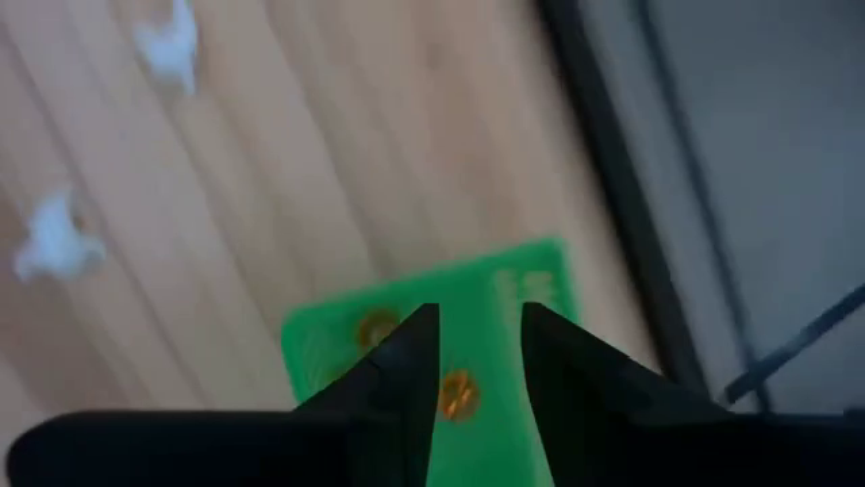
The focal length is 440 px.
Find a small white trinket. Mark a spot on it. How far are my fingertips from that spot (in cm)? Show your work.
Where the fingertips would meet: pixel (480, 320), depth ~ 10.9 cm
Small white trinket: pixel (166, 42), depth ~ 17.8 cm
Ahead = object depth - fingertip depth = 17.8 - 10.9 = 6.9 cm
Right of the fingertips ~ -12.1 cm
Down from the fingertips ~ -10.1 cm
Distance = sqrt(ahead**2 + right**2 + down**2) = sqrt(6.9**2 + (-12.1)**2 + (-10.1)**2) = 17.2 cm
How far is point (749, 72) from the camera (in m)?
0.30
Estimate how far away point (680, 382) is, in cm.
26.3
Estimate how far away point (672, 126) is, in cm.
27.7
